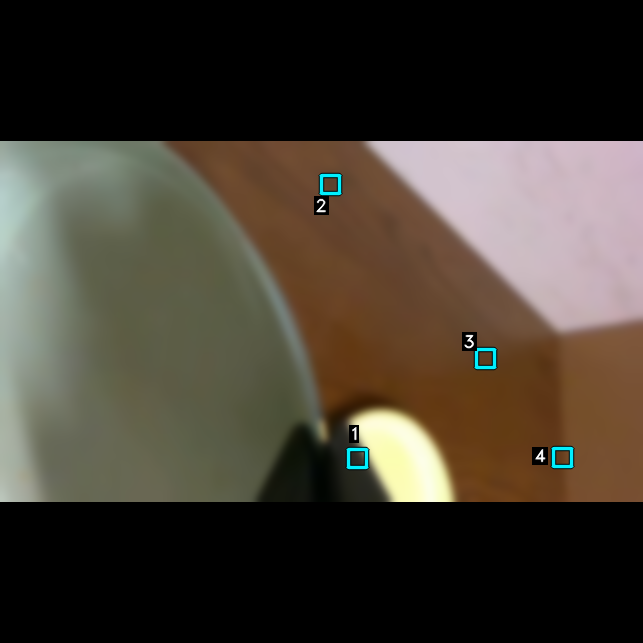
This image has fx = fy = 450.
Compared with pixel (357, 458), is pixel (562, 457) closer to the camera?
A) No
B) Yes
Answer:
A
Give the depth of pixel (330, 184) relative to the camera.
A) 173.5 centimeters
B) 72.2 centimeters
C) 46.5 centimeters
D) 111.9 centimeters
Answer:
C
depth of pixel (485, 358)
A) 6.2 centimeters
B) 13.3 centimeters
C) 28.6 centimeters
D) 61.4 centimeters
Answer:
D
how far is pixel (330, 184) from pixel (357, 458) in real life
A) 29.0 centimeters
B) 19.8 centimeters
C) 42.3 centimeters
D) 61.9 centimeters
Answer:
C
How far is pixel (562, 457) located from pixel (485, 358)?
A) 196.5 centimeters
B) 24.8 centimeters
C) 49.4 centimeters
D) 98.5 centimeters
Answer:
B
